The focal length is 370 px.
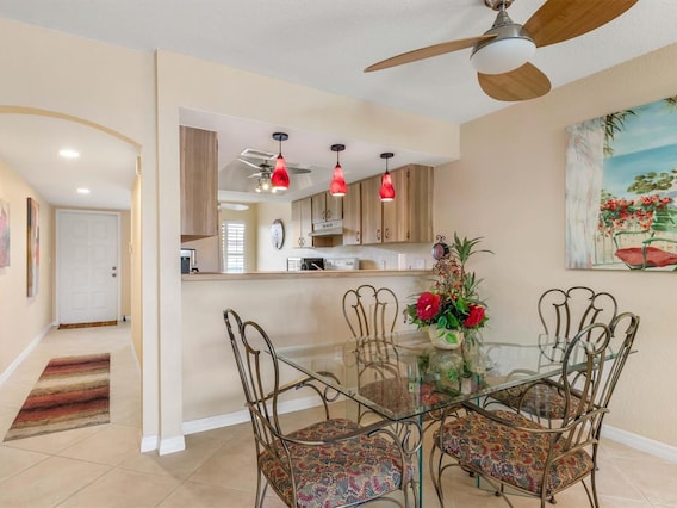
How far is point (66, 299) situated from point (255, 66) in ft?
20.1

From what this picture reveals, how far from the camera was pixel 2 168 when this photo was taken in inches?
137

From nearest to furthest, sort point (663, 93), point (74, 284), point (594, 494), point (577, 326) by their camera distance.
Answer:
point (594, 494) → point (663, 93) → point (577, 326) → point (74, 284)

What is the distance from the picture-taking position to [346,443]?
1509 mm

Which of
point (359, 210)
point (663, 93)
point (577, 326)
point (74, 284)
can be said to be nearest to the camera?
point (663, 93)

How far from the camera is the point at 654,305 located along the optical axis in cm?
232

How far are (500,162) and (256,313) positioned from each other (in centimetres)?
236

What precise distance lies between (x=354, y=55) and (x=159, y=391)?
2383 mm

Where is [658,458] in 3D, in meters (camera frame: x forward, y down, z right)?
(2.26, 1.21, 1.89)

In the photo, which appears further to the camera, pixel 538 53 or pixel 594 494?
pixel 538 53

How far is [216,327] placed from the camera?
256cm

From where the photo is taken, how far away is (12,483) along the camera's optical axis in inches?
74.9

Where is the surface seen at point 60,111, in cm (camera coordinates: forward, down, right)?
(197, -78, -152)

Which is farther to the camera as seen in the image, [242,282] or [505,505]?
[242,282]

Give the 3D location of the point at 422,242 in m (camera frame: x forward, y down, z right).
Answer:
(3.83, -0.12, 0.86)

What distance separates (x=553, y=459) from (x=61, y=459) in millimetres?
2578

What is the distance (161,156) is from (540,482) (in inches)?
95.2

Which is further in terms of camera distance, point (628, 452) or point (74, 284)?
point (74, 284)

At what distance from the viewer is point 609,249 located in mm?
2486

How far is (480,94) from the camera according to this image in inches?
114

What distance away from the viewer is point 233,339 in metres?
1.45

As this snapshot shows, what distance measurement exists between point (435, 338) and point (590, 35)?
192 centimetres

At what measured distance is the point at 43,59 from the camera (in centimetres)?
193
